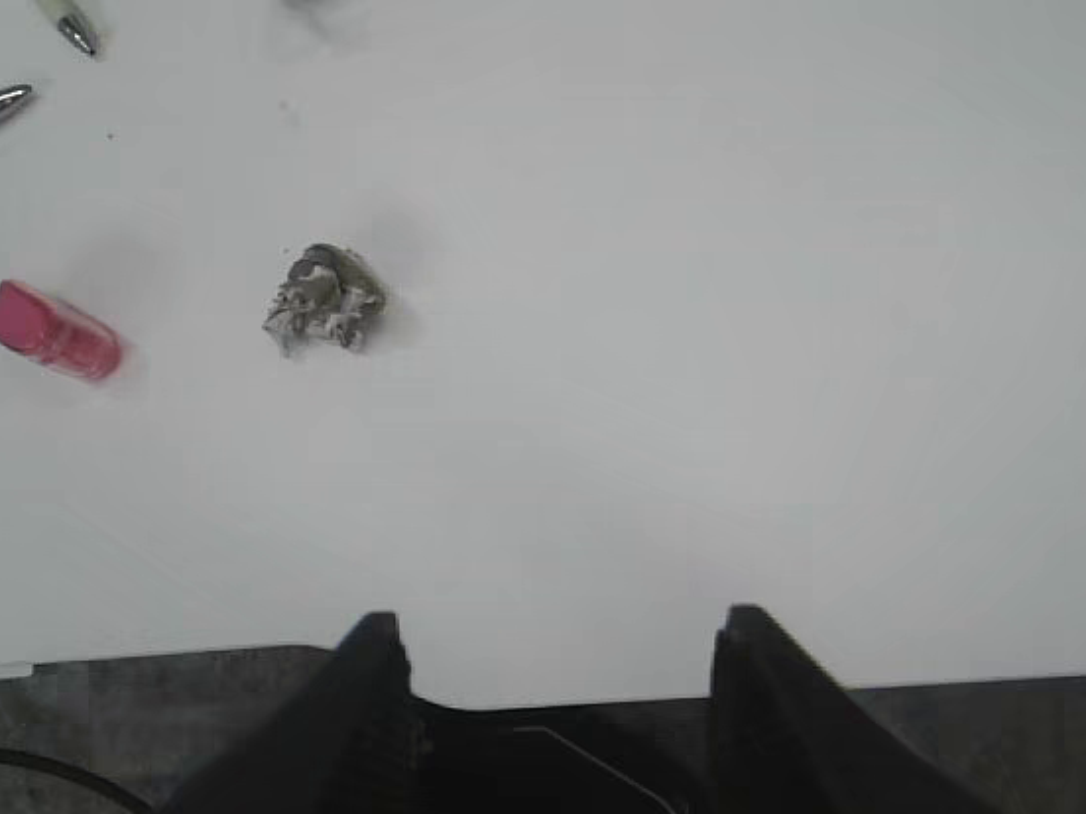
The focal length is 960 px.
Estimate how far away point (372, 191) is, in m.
0.340
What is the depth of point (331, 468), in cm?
32.6
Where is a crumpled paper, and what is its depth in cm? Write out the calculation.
Position in the image: (327, 295)
Edge pixels: (282, 281), (374, 333)
Size in the image = sqrt((374 - 282)**2 + (333 - 281)**2) = 106 px
Actual size ~ 3.4 cm
Distance from the camera = focal length * actual size / size in the image = 960 * 3.4 / 106 = 30.8 cm
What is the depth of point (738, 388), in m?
0.309
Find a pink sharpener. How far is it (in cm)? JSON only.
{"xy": [56, 331], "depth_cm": 31.4}
